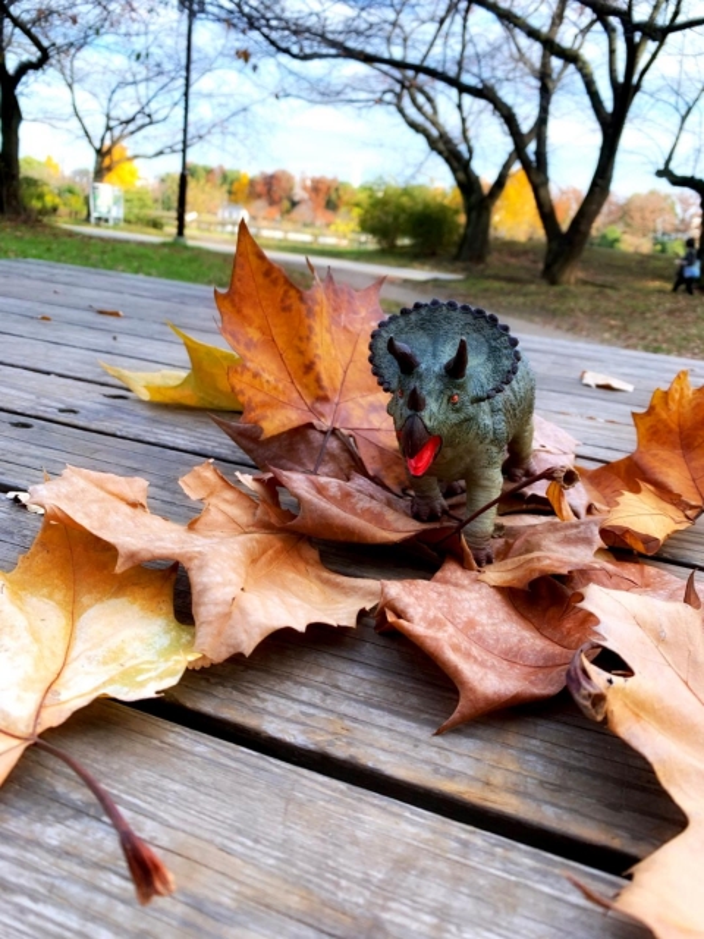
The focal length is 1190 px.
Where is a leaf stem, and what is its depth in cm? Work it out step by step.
Location: (129, 839)
Edge pixels: (37, 737), (166, 895)
Size in pixels = √((166 - 37)² + (895 - 737)²) = 204 px
True size ≈ 4.7 cm
Depth = focal length × true size / size in pixels = 1190 × 4.7 / 204 = 27.4 cm
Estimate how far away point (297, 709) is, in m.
0.35
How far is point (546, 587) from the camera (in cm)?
38.4
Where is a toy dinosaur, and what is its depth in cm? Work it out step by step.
Location: (458, 408)
Edge pixels: (434, 300), (490, 561)
Size in pixels = √((490 - 434)² + (561 - 300)²) = 267 px
True size ≈ 9.1 cm
Depth = focal length × true size / size in pixels = 1190 × 9.1 / 267 = 40.6 cm
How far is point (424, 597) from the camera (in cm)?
36.5
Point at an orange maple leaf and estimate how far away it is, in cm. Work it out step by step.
Location: (307, 355)
Edge pixels: (239, 229), (398, 484)
Size in pixels = √((398 - 239)² + (484 - 229)²) = 301 px
True size ≈ 12.2 cm
Depth = focal length × true size / size in pixels = 1190 × 12.2 / 301 = 48.2 cm
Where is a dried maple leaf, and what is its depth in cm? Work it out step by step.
Location: (213, 555)
Edge pixels: (34, 487), (354, 622)
Size in pixels = √((354 - 34)² + (622 - 487)²) = 347 px
True size ≈ 11.0 cm
Depth = focal length × true size / size in pixels = 1190 × 11.0 / 347 = 37.7 cm
